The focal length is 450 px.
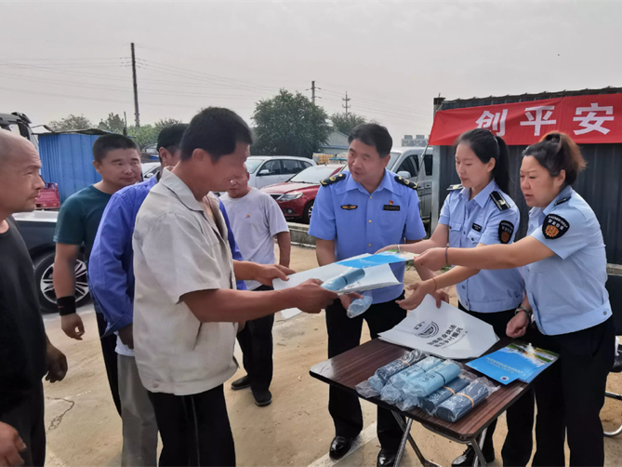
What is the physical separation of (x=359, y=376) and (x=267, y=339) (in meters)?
1.48

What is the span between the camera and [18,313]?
142 centimetres

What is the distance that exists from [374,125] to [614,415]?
7.71ft

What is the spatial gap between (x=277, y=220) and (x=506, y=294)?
1.69 m

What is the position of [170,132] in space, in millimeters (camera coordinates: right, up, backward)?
(-761, 548, -2450)

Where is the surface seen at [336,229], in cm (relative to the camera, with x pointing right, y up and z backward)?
(14, 2, -252)

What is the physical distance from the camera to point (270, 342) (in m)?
3.04

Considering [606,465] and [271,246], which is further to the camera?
[271,246]

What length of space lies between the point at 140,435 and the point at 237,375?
1237mm

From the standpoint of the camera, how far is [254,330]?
3.03m

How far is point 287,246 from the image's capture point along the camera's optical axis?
3.34 meters

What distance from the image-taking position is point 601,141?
5726 millimetres

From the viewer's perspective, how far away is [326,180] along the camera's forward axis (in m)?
2.55

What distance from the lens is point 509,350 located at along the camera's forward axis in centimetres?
180

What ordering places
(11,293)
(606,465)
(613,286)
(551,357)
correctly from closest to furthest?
1. (11,293)
2. (551,357)
3. (606,465)
4. (613,286)

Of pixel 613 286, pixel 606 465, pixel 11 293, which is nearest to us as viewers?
pixel 11 293

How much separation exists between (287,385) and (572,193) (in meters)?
2.23

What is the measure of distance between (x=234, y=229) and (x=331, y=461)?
1.63 m

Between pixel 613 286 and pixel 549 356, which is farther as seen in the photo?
pixel 613 286

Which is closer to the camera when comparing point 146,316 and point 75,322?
point 146,316

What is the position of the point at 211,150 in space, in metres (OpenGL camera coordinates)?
(-0.32, 0.27, -1.47)

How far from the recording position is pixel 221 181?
1526 mm

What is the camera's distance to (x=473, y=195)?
7.33 ft
